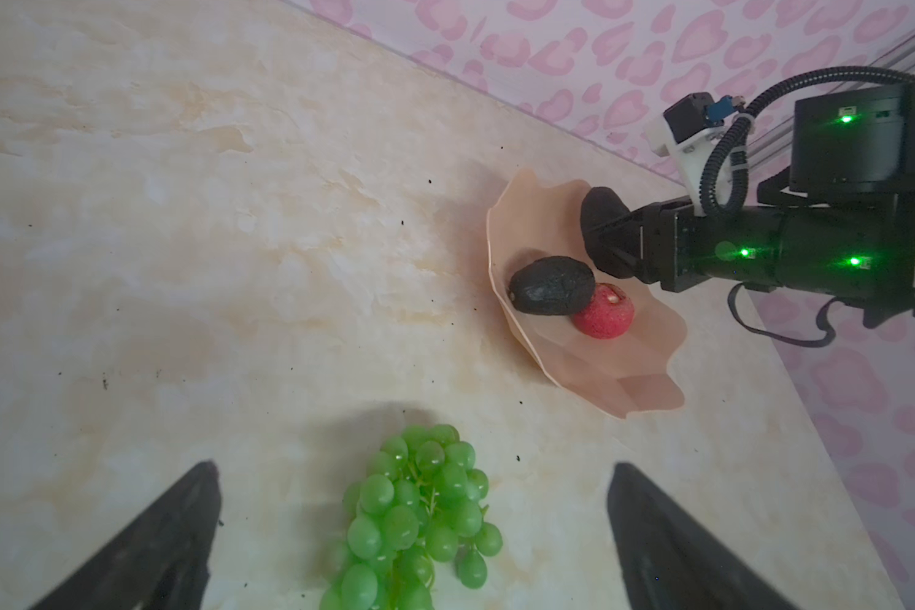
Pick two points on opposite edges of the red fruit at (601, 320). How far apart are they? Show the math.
Real size ≈ 5.3 cm
Endpoints: (589, 336), (623, 293)
Apparent size = √((623 - 589)² + (336 - 293)²) = 55 px
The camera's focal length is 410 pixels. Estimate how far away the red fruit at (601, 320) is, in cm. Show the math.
Distance from the camera = focal length · real size / apparent size = 410 · 5.3 / 55 = 39.5 cm
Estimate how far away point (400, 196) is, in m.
0.425
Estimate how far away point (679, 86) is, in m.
0.663
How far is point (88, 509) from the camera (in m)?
0.211
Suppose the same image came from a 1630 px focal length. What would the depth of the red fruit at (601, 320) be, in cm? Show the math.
Distance from the camera = focal length · real size / apparent size = 1630 · 5.3 / 55 = 157.1 cm
